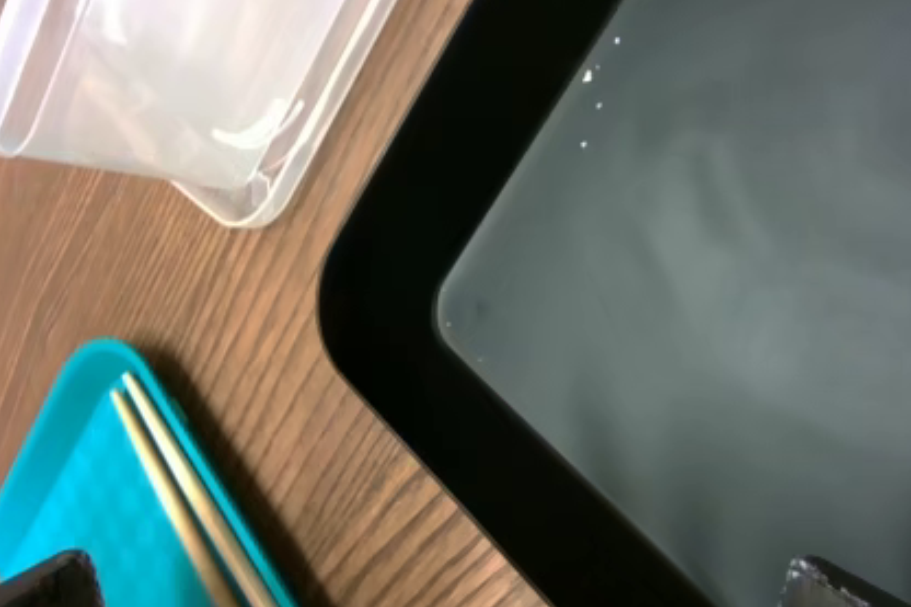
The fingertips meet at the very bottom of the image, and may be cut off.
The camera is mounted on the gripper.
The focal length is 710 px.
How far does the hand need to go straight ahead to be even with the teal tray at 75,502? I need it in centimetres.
19.5cm
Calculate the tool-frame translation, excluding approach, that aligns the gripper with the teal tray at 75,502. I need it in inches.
6.7in left and 5.5in down
